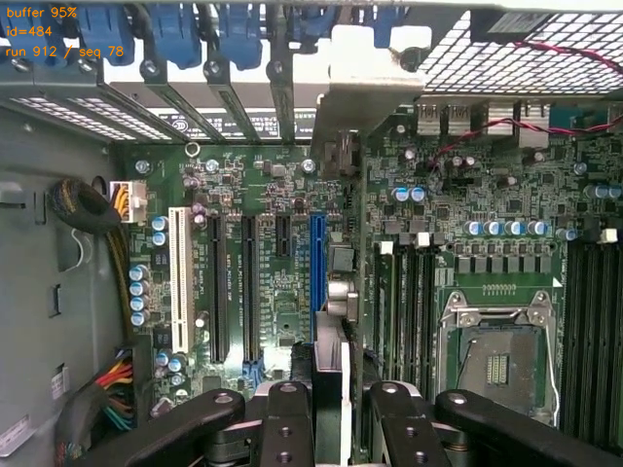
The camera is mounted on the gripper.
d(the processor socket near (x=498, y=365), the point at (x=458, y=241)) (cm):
8.4
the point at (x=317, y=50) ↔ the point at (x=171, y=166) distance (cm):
13.9
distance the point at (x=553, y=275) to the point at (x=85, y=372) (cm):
28.0
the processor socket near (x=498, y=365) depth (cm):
24.4
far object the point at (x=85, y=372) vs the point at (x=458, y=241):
point at (x=458, y=241)
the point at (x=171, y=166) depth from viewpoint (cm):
23.0
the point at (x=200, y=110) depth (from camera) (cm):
16.1
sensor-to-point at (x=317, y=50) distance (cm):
12.3
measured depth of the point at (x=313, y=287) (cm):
23.2
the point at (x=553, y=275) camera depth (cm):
24.2
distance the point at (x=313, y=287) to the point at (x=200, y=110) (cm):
12.0
